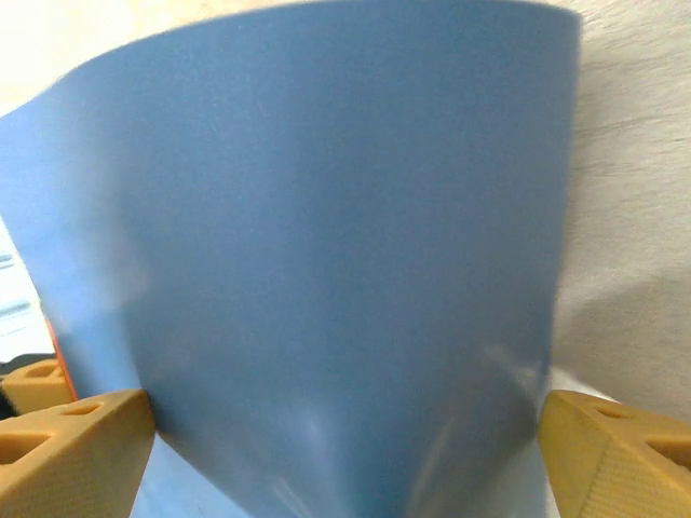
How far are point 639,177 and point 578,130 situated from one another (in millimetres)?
14

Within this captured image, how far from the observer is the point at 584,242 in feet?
0.293

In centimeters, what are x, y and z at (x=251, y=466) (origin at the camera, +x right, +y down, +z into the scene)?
(-1.7, 3.9, 7.8)

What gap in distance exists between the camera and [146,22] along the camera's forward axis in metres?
0.175

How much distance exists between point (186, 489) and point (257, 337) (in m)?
0.064

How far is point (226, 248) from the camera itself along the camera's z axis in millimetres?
62

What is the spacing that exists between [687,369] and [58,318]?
16.0cm

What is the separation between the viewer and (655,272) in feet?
0.270

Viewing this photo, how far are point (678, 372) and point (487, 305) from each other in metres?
0.046

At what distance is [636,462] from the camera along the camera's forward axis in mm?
65

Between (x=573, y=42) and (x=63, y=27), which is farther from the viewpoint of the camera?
(x=63, y=27)

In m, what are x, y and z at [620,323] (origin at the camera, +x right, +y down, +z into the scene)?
(0.059, 0.014, 0.089)

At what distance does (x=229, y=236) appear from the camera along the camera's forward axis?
61mm

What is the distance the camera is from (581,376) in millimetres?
99

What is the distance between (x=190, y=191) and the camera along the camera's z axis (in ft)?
0.202

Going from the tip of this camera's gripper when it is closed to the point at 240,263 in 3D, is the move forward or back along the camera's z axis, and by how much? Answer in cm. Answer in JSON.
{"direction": "back", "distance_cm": 3.2}

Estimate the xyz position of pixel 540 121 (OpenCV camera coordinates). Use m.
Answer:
(0.034, -0.023, 0.073)

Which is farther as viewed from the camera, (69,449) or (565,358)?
(565,358)

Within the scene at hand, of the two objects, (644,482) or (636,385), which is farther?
(636,385)

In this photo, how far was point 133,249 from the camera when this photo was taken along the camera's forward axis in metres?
0.077

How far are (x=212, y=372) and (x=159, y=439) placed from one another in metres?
0.043

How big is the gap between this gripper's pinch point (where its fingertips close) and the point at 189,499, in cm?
4.8

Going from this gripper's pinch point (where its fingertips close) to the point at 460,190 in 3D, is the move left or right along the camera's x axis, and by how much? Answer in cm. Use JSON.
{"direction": "right", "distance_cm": 1.7}

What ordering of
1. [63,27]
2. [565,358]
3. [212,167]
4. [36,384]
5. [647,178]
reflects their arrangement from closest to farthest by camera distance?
[212,167] → [647,178] → [565,358] → [36,384] → [63,27]

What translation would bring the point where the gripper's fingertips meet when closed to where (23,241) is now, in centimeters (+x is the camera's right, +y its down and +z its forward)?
(-9.1, -3.8, 2.5)

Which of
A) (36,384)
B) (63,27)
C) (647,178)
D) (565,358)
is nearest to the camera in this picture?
(647,178)
